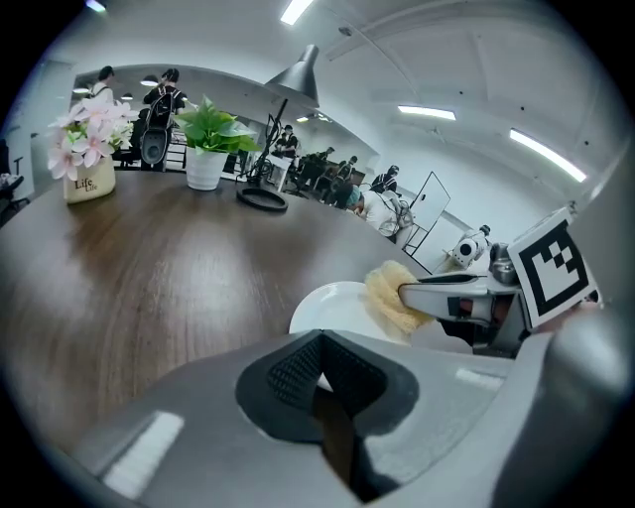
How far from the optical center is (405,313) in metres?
0.162

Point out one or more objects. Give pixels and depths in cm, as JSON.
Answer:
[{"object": "plate", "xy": [332, 304], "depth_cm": 16.5}, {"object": "scrubber", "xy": [390, 297], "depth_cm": 17.3}]

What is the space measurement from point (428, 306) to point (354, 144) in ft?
15.885

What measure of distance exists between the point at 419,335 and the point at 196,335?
0.885 feet

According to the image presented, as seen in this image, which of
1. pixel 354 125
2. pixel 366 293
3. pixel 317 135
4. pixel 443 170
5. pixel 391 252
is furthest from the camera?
pixel 317 135

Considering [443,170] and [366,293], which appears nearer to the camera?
[366,293]

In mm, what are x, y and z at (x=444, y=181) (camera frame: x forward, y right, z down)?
(2513, 2728, -1643)

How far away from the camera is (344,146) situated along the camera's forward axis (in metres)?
3.654

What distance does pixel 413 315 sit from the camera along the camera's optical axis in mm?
157

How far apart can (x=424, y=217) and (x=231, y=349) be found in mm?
3089

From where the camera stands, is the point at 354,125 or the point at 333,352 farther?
the point at 354,125

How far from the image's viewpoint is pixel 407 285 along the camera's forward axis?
0.162 metres

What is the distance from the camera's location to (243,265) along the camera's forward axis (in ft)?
0.561

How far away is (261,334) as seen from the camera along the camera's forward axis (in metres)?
0.115

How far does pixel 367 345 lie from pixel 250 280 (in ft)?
0.440

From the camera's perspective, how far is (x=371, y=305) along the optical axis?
187 millimetres

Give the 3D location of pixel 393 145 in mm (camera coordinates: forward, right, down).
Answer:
(3329, 2014, -3049)

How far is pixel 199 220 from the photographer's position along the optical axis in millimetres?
199
